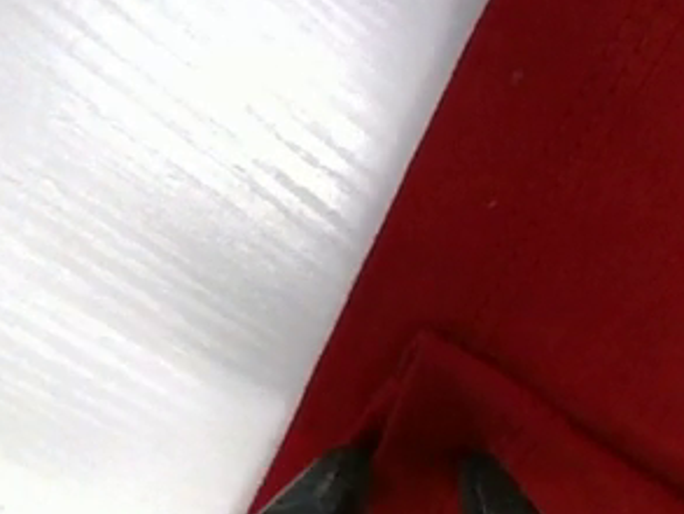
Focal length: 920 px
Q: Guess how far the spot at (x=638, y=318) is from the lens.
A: 13.7 cm
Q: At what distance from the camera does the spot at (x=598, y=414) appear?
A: 14.4 cm
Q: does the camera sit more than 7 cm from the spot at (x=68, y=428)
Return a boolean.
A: True
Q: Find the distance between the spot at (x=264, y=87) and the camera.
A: 13.7 cm
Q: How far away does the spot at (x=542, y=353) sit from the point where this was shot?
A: 14.2 cm
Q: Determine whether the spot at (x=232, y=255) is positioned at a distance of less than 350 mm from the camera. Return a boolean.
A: True
